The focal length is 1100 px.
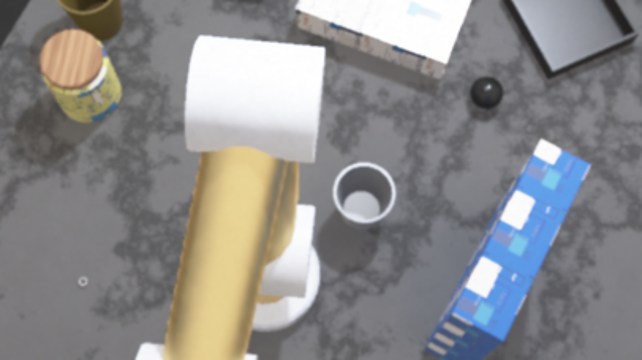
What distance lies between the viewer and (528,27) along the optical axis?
1.429 metres

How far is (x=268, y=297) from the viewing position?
128.3 centimetres

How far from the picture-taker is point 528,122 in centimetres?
142.6

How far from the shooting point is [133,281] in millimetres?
1364

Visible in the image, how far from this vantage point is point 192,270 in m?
0.983

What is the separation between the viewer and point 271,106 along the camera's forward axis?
907 mm

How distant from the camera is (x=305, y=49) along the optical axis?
3.077 feet

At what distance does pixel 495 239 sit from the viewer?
1097mm

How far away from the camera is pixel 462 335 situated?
1.146 meters
